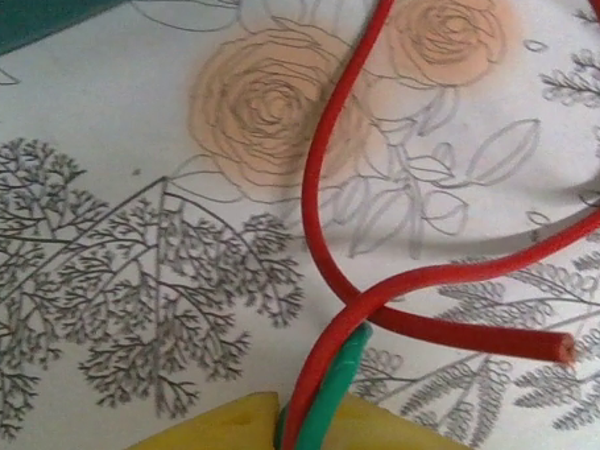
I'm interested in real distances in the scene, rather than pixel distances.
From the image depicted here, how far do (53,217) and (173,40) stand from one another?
4.8cm

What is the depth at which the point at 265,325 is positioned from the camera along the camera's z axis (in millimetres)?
100

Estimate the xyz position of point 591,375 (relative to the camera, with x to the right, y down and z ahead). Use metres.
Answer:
(0.055, 0.029, 0.098)

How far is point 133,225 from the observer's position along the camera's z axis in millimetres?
105

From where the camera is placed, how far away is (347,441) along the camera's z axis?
71mm

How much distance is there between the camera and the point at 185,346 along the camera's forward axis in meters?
0.10

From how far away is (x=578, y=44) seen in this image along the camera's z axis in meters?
0.12

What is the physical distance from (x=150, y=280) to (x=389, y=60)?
2.77 inches

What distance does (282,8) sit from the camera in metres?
0.12

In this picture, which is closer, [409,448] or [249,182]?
[409,448]

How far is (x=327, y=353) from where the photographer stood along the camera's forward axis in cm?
7.5

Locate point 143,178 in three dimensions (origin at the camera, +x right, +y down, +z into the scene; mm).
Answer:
(-33, -10, 107)

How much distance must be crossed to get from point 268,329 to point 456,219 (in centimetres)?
4.4

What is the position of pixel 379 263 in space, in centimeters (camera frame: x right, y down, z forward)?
(1.6, 0.8, 10.4)

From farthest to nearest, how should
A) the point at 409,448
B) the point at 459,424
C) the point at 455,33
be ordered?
the point at 455,33 > the point at 459,424 > the point at 409,448

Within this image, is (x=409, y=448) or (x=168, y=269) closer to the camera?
(x=409, y=448)

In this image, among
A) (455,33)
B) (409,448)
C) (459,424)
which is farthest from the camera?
(455,33)

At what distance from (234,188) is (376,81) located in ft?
0.13

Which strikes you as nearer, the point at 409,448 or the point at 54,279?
the point at 409,448

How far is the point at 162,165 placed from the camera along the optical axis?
10.8 centimetres

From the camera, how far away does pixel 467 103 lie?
4.43 inches

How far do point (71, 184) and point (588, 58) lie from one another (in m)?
0.12

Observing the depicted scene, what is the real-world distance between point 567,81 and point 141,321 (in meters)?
0.10
